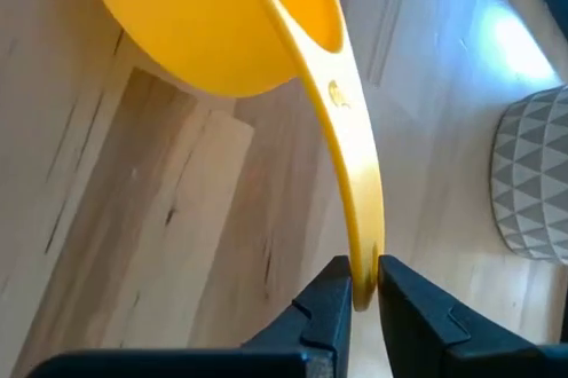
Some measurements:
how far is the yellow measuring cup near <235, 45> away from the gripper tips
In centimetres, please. Approx. 7.3 centimetres.
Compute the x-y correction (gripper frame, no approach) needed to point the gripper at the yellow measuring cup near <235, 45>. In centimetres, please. Left: 3.7 centimetres / up: 6.1 centimetres.
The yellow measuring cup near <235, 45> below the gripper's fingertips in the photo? No.
